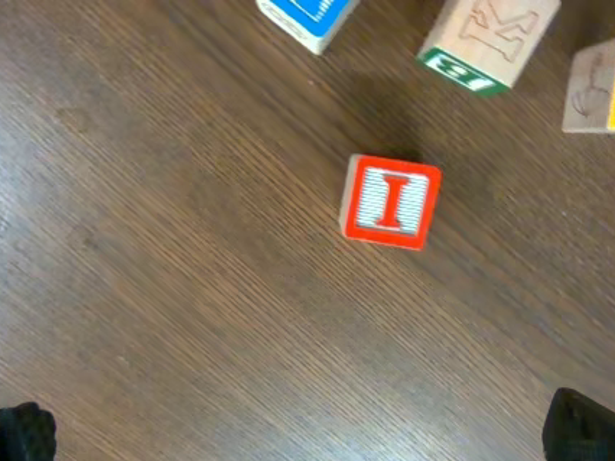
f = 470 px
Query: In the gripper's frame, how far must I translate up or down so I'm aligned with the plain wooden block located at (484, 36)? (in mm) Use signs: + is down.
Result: -71
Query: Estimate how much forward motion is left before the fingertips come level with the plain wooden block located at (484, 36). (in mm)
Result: 100
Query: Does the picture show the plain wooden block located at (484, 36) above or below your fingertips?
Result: above
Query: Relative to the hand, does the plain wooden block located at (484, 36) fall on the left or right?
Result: right
